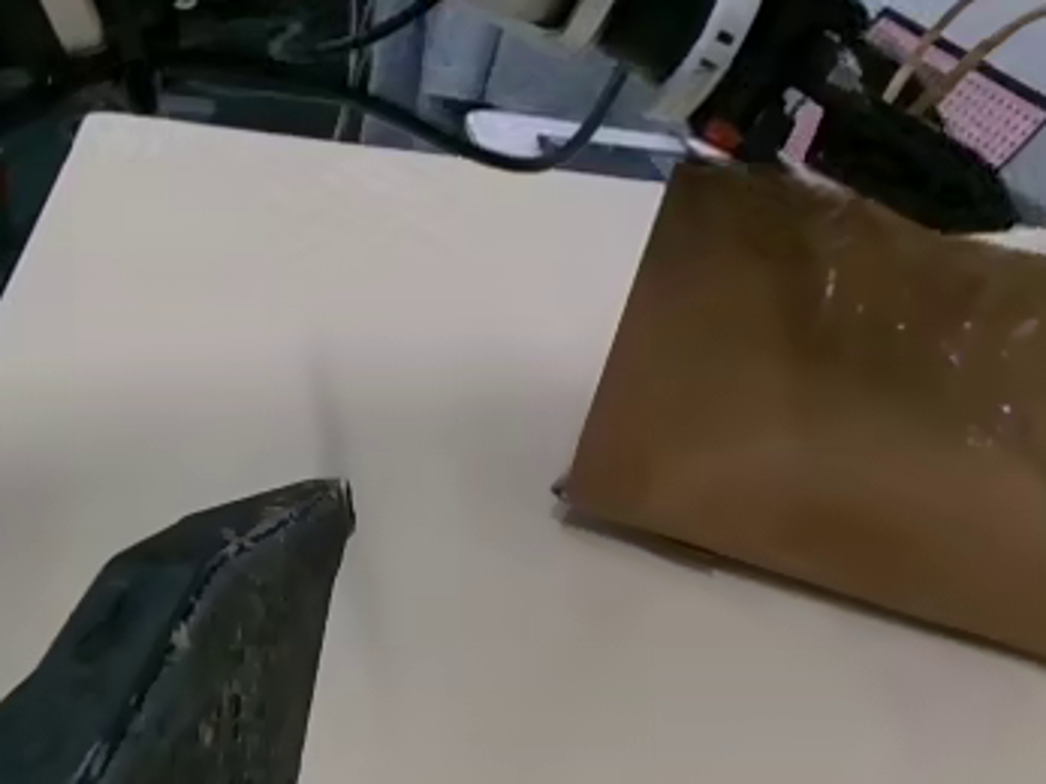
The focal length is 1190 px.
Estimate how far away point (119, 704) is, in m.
0.064
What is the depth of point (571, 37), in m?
0.336
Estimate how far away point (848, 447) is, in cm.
38.5
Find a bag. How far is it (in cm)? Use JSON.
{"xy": [881, 411], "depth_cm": 38.5}
